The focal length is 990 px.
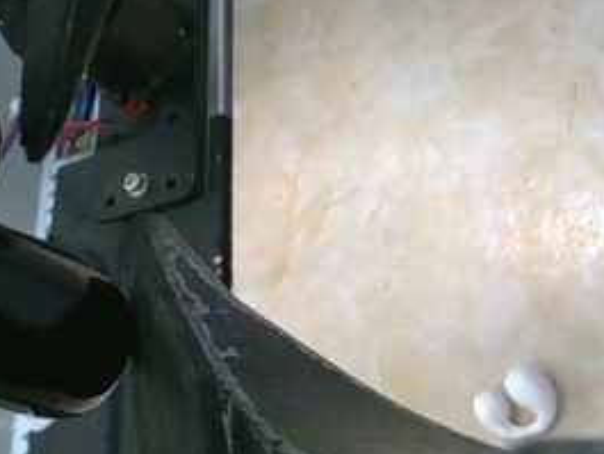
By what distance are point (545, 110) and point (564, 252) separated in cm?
6.2

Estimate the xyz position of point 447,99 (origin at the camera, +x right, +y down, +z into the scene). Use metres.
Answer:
(0.062, -0.057, 0.460)

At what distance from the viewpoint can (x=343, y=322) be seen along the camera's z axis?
447 millimetres

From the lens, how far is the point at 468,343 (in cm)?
41.6

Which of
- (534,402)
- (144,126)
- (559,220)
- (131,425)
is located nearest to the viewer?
(534,402)

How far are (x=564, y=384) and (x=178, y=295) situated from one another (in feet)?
0.998

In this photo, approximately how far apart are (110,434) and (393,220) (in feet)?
0.548

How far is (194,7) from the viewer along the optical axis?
553mm

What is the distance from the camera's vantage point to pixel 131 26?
0.513 m

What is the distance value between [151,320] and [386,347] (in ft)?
1.057

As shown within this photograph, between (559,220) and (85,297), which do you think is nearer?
(85,297)

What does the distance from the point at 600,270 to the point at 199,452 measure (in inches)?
13.13

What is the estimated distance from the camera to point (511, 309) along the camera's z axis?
1.351 ft

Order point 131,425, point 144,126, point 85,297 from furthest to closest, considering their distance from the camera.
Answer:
point 144,126 > point 131,425 > point 85,297

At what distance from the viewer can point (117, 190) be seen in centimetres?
53.3

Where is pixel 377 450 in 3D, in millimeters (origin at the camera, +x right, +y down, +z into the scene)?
(5, 15, 74)

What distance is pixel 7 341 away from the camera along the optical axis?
121mm

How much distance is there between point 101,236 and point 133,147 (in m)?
0.052

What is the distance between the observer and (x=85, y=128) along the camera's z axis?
566mm

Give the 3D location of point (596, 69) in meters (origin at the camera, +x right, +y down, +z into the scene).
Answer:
(0.114, -0.064, 0.430)

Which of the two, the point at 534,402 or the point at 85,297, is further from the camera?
the point at 534,402

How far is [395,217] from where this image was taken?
0.452 metres
